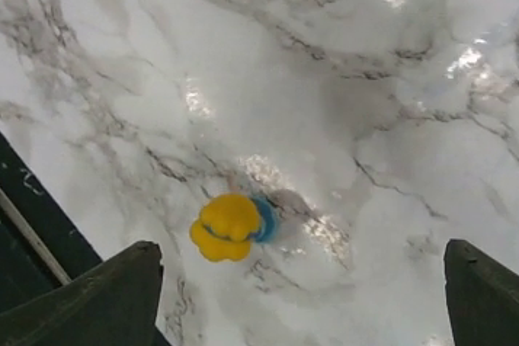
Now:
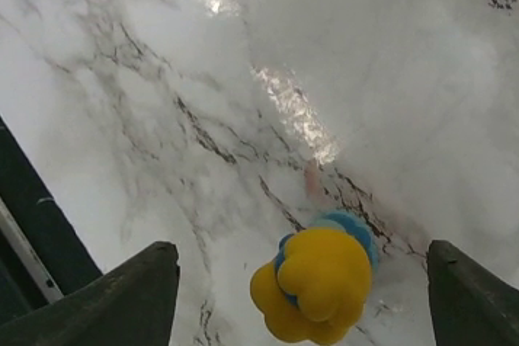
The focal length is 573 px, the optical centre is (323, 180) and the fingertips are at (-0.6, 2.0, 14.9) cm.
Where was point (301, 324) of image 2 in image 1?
[218, 244]
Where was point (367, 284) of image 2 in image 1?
[255, 219]
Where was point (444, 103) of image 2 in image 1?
[297, 119]
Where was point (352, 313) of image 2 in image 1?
[243, 231]
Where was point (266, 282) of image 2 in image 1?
[196, 227]
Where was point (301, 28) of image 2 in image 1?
[212, 93]
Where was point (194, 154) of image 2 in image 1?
[161, 181]
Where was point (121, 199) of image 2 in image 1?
[120, 220]
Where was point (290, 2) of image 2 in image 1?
[204, 79]
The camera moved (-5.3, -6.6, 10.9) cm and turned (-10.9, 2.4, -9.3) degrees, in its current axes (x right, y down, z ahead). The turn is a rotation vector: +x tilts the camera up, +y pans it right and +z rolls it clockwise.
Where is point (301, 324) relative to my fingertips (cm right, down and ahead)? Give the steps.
Match in image 1: (218, 244)
Lens distortion: small
Corrected for the turn = (218, 244) rotated by (10.9, -2.4, 9.3) degrees = (193, 115)
Parallax in y = 115 - 324 = -209 px
Pixels from centre = 115 - 180 = -65 px
Depth = (focal length · move down - pixels from centre · move ahead) / parallax = (573 · (-6.6) - (-65) · 10.9) / (-209) = (-3781.8 - (-708.5)) / (-209) = -3073.3 / (-209) = 14.7 cm
Right of the camera = (x - centre x) · depth / focal length = (301 - 323) · 14.7 / 573 = -0.6 cm
Down from the camera = (y - centre y) · depth / focal length = (324 - 180) · 14.7 / 573 = 3.7 cm
Offset = (right, down, depth) - fingertips = (-0.6, 3.7, 14.7) - (-0.6, 2.0, 14.9) = (0.0, 1.7, -0.2) cm
Between the fingers? yes
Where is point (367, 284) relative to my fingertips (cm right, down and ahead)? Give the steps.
Match in image 1: (255, 219)
Lens distortion: small
Corrected for the turn = (255, 219) rotated by (10.9, -2.4, 9.3) degrees = (233, 96)
Parallax in y = 96 - 284 = -188 px
Pixels from centre = 96 - 180 = -84 px
Depth = (focal length · move down - pixels from centre · move ahead) / parallax = (573 · (-6.6) - (-84) · 10.9) / (-188) = (-3781.8 - (-915.6)) / (-188) = -2866.2 / (-188) = 15.2 cm
Right of the camera = (x - centre x) · depth / focal length = (367 - 323) · 15.2 / 573 = 1.2 cm
Down from the camera = (y - centre y) · depth / focal length = (284 - 180) · 15.2 / 573 = 2.8 cm
Offset = (right, down, depth) - fingertips = (1.2, 2.8, 15.2) - (-0.6, 2.0, 14.9) = (1.8, 0.8, 0.3) cm
Between the fingers? yes
